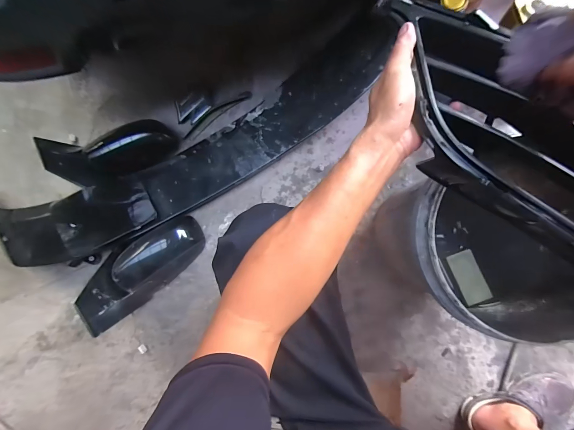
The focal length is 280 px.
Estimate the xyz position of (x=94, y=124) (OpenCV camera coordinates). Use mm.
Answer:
(-609, -287, 893)

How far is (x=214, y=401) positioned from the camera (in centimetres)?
21.1

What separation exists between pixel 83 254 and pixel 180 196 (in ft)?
0.912

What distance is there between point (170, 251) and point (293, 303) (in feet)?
1.720

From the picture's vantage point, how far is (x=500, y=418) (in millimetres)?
629

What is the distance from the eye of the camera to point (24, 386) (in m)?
0.780

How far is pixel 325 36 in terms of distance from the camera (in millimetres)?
852

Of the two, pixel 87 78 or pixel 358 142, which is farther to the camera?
pixel 87 78

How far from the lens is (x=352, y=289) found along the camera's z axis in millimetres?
770

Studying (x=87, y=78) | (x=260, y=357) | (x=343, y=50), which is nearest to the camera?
(x=260, y=357)

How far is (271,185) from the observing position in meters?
0.800

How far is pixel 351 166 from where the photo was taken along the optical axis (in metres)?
0.301

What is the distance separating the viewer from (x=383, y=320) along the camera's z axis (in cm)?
75.3

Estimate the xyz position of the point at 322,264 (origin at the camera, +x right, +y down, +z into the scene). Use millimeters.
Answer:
(37, 53, 297)

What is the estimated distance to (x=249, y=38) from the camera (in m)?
0.811

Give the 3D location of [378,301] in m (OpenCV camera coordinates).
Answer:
(0.248, 0.234, 0.760)

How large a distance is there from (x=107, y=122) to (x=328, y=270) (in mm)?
905

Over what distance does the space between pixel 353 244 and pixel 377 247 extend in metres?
0.062

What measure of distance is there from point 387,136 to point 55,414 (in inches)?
42.64

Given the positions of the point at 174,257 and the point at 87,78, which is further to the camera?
the point at 87,78

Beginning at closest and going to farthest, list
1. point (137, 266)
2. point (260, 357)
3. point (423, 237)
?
1. point (260, 357)
2. point (423, 237)
3. point (137, 266)

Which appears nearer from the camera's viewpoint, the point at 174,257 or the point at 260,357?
the point at 260,357

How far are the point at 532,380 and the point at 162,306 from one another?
94.7cm
